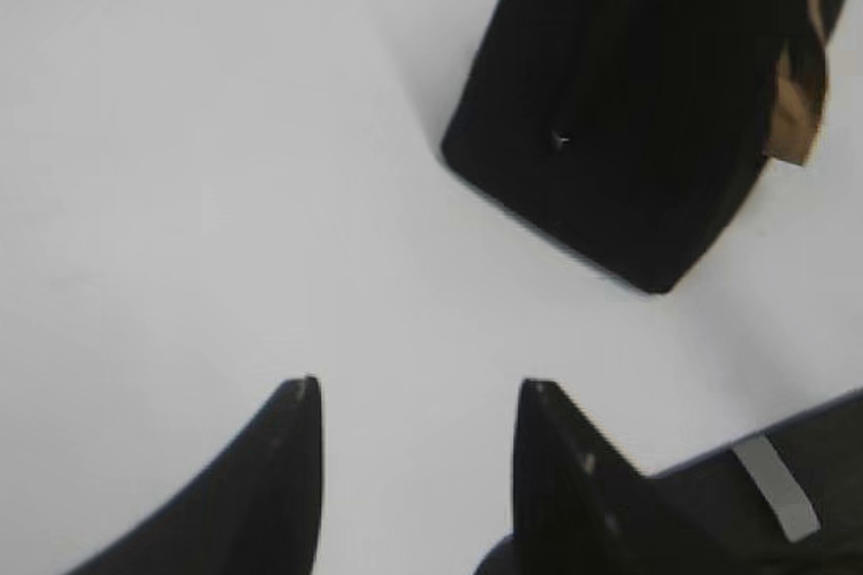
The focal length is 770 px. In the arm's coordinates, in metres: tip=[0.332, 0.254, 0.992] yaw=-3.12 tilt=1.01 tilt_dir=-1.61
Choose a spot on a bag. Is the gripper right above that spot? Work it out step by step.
Bag: pixel (640, 95)
Spot straight below the gripper: below the picture
Gap right in the picture ~ 0.115 m
Gap up in the picture ~ 0.218 m
Picture right, in the arm's axes = (cos(yaw), sin(yaw)) = (cos(-3.12), sin(-3.12)) = (-1.000, -0.022)
Picture up, in the arm's axes = (-sin(yaw), cos(yaw)) = (0.022, -1.000)
Move = gap right * picture right + gap up * picture up = 0.115 * (-1.000, -0.022) + 0.218 * (0.022, -1.000) = (-0.110, -0.221) m
New position = tip + move = (0.332, 0.254) + (-0.110, -0.221) = (0.222, 0.033) m
Length of the move = sqrt((-0.110)**2 + (-0.221)**2) = 0.247 m
Lined up (within 0.02 m)? 0.247 >= 0.02, so no
